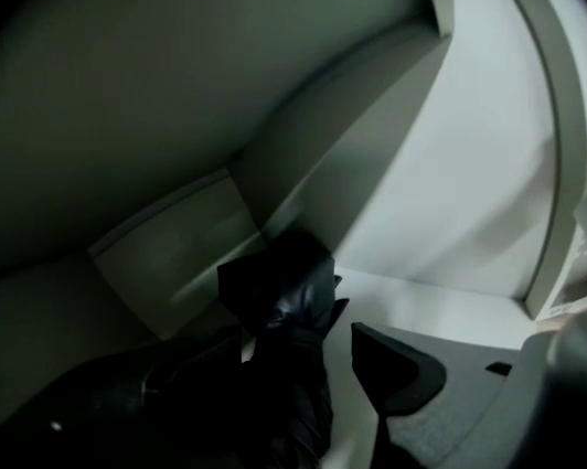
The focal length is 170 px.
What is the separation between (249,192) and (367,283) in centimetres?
24.1

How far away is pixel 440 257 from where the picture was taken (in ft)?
0.382

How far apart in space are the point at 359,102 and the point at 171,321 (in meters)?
0.404

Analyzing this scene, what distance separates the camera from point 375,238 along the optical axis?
160mm

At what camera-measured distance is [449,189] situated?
3.52 inches

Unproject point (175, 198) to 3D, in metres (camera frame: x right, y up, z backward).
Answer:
(-0.210, 0.068, -0.263)

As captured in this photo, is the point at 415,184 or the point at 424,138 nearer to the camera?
the point at 424,138

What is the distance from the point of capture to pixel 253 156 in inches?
9.06

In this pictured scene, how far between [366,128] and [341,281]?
0.556 feet

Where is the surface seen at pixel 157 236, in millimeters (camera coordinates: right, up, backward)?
(-235, -1, -243)

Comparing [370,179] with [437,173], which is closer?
[437,173]

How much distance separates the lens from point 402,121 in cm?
9.0

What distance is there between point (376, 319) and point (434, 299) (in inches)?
2.33

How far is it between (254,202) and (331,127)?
20.3cm

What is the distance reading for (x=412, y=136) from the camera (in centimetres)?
9.1

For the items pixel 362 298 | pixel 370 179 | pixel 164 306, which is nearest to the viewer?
pixel 370 179

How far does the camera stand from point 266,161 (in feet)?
0.711

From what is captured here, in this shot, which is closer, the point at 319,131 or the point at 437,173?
the point at 437,173

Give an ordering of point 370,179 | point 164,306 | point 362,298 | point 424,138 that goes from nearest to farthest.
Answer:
point 424,138 < point 370,179 < point 362,298 < point 164,306

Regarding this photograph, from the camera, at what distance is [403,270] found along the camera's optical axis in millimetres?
154

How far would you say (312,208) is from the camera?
8.00 inches

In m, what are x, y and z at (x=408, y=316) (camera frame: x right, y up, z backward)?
(0.104, -0.073, -0.121)

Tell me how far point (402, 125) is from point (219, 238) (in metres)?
0.319
